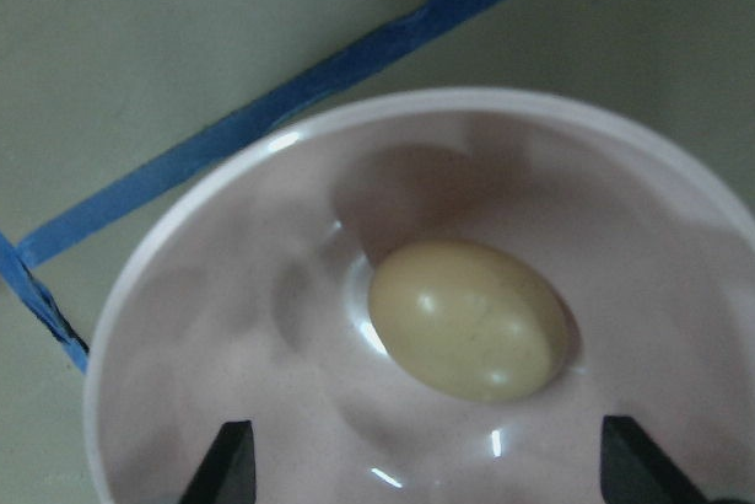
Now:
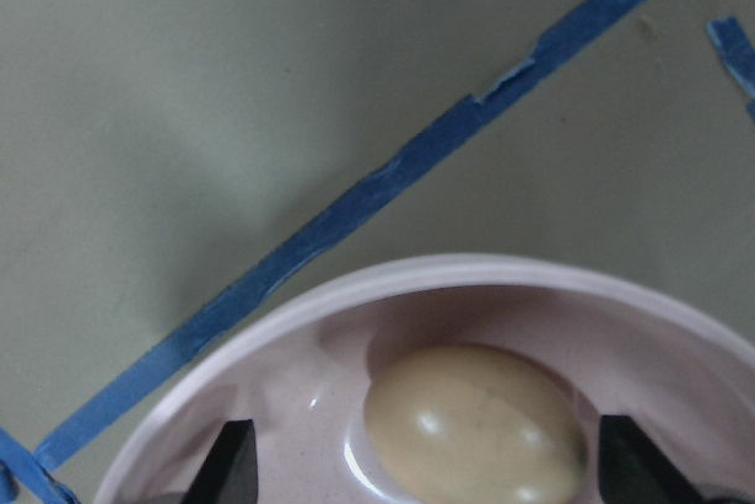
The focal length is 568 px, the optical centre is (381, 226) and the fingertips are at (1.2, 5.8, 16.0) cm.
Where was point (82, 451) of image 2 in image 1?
[65, 253]
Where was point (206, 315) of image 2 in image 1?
[207, 137]
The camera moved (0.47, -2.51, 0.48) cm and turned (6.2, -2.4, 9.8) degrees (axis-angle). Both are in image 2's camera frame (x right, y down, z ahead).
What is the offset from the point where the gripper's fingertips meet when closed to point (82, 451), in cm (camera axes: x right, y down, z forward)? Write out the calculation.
Same point in image 1: (65, 253)
Lens distortion: small
Without the rotation = (65, 253) rotated by (-6.2, 2.4, -9.8) degrees = (105, 365)
Parallax in y = 365 - 451 = -86 px
Pixels from centre = 365 - 226 = 139 px
Depth = (focal length · move down - pixels from centre · move ahead) / parallax = (568 · (-2.51) - 139 · 0.48) / (-86) = (-1425.68 - 66.72) / (-86) = -1492.4 / (-86) = 17.4 cm
Right of the camera = (x - centre x) · depth / focal length = (82 - 381) · 17.4 / 568 = -9.2 cm
Down from the camera = (y - centre y) · depth / focal length = (451 - 226) · 17.4 / 568 = 6.9 cm
Offset = (right, down, depth) - fingertips = (-9.2, 6.9, 17.4) - (1.2, 5.8, 16.0) = (-10.4, 1.1, 1.4) cm
Between the fingers? no
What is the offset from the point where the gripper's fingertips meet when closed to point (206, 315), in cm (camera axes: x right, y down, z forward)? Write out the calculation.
Same point in image 1: (207, 137)
Lens distortion: small
Without the rotation = (207, 137) rotated by (-6.2, 2.4, -9.8) degrees = (227, 228)
Parallax in y = 228 - 315 = -87 px
Pixels from centre = 228 - 226 = 2 px
Depth = (focal length · move down - pixels from centre · move ahead) / parallax = (568 · (-2.51) - 2 · 0.48) / (-87) = (-1425.68 - 0.96) / (-87) = -1426.64 / (-87) = 16.4 cm
Right of the camera = (x - centre x) · depth / focal length = (206 - 381) · 16.4 / 568 = -5.1 cm
Down from the camera = (y - centre y) · depth / focal length = (315 - 226) · 16.4 / 568 = 2.6 cm
Offset = (right, down, depth) - fingertips = (-5.1, 2.6, 16.4) - (1.2, 5.8, 16.0) = (-6.3, -3.2, 0.4) cm
Between the fingers? no
